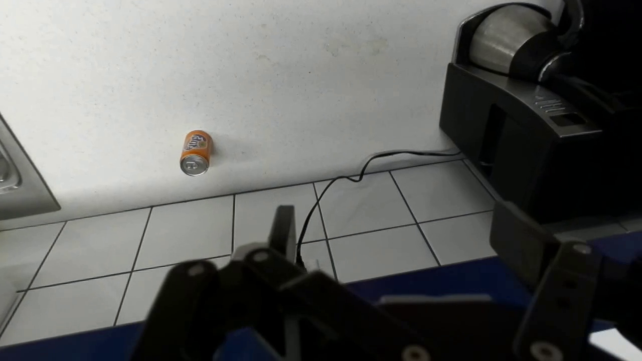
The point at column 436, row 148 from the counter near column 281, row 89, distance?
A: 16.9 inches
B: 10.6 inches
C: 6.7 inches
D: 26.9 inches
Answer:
A: 16.9 inches
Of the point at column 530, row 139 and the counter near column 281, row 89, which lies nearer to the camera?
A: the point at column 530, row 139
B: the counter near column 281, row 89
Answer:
A: the point at column 530, row 139
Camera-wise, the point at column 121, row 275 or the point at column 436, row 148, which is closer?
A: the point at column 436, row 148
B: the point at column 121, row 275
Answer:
B: the point at column 121, row 275
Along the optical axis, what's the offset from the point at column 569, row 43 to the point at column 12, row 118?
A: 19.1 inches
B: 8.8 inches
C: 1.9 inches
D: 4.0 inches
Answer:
D: 4.0 inches
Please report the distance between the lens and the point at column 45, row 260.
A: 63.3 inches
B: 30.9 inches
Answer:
B: 30.9 inches
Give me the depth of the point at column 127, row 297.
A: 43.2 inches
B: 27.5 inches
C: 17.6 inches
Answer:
B: 27.5 inches
